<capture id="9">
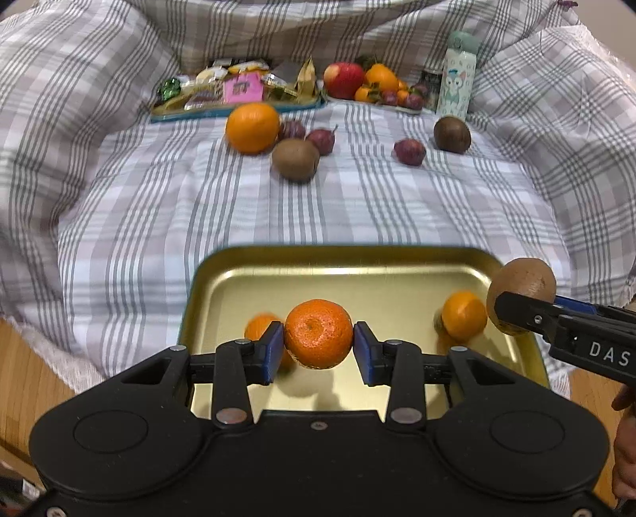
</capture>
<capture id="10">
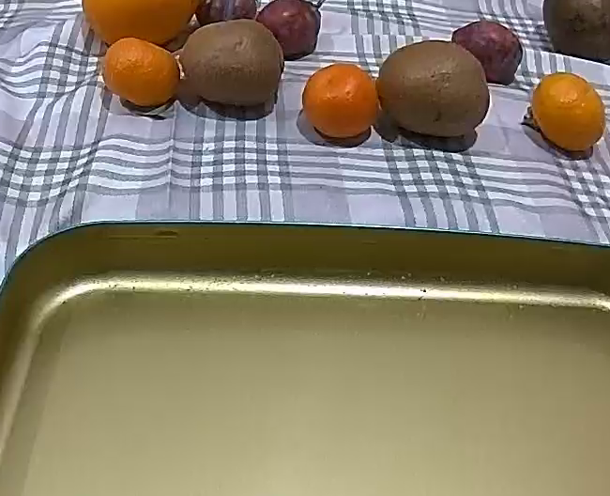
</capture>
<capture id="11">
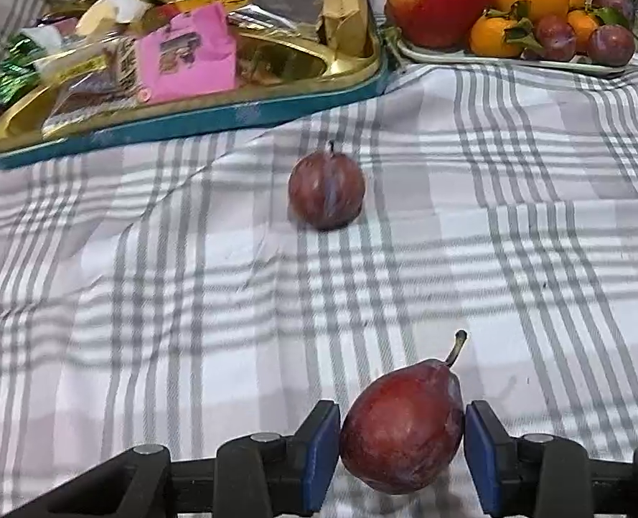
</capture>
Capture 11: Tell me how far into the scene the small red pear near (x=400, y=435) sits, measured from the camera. 13.2 cm
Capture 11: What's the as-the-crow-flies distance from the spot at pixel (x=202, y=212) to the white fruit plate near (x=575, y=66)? 28.3 cm
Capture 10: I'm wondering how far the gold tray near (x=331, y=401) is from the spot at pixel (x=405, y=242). 8.0 cm
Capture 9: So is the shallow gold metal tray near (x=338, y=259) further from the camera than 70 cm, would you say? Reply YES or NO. NO
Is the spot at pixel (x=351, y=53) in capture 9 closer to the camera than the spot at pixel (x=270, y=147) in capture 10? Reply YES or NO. NO
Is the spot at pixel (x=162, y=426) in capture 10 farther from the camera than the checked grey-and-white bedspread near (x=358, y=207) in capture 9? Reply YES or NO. NO
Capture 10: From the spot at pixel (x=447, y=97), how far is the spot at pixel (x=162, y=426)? 21.5 cm
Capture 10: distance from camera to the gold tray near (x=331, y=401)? 27.9 cm
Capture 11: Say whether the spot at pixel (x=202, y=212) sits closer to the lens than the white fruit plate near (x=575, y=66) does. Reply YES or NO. YES
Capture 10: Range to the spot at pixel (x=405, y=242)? 31.3 cm
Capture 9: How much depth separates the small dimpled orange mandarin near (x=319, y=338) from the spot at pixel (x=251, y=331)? 6.9 cm
